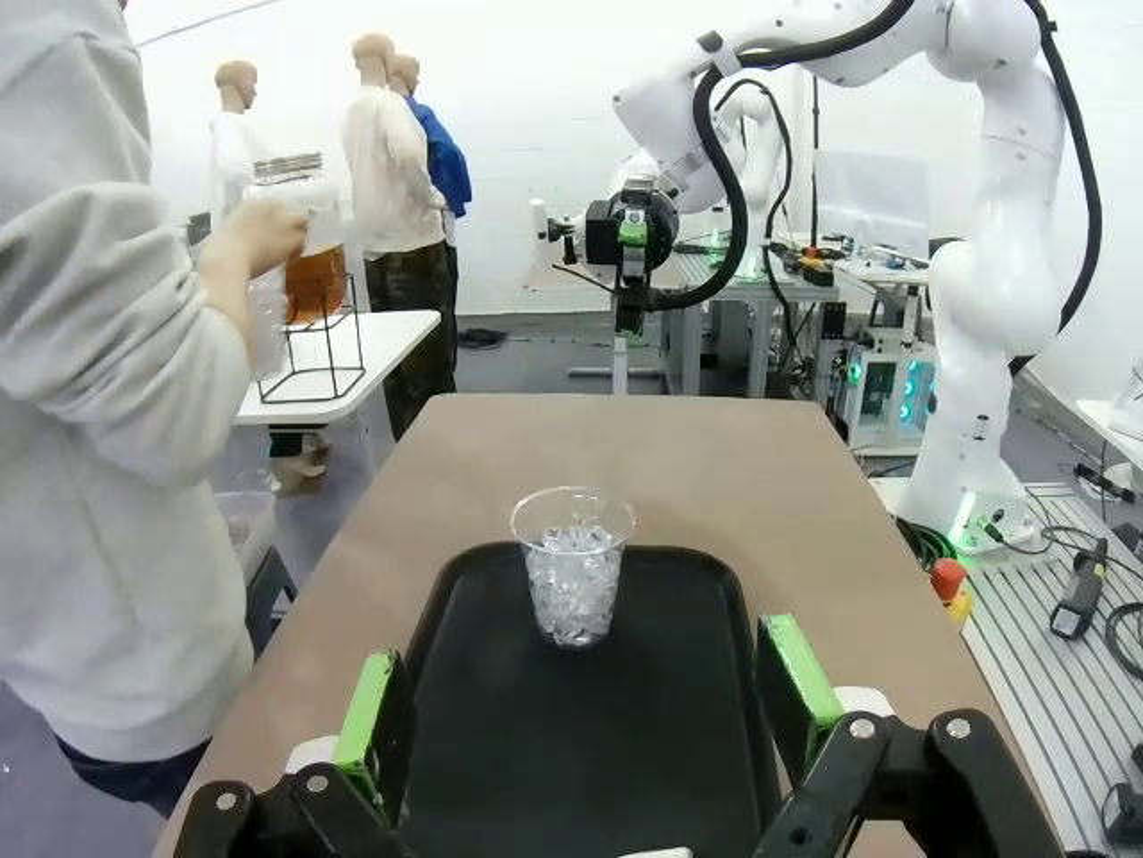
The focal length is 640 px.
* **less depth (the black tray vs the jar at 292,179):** The black tray.
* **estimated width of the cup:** 72 mm.
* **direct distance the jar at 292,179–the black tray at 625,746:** 867 mm.
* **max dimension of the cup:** 122 mm.
